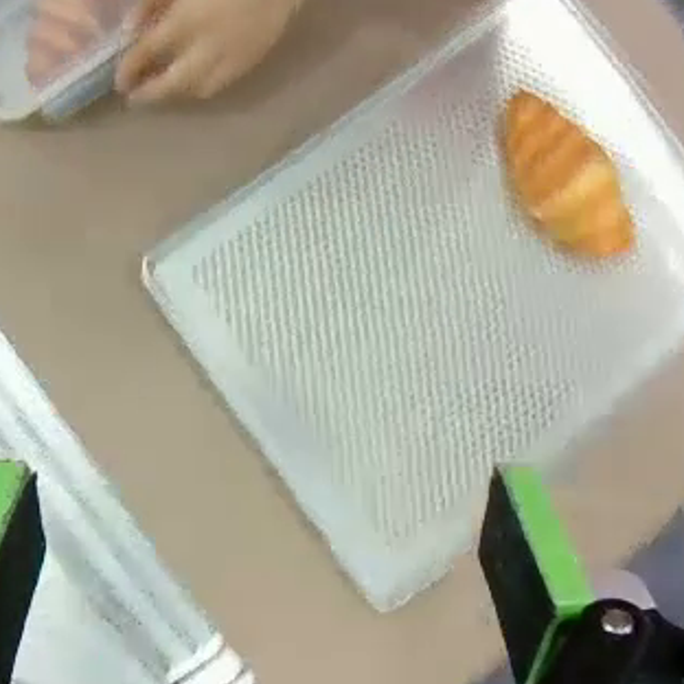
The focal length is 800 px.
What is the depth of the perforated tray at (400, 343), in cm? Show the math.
True size ≈ 29.9 cm
Edges: (339, 123), (574, 438)
Apparent size = sqrt((574 - 339)^2 + (438 - 123)^2) = 393 px
Depth = focal length * true size / apparent size = 800 * 29.9 / 393 = 60.9 cm
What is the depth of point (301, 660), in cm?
53.8
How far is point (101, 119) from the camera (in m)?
0.596
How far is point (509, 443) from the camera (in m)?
0.560
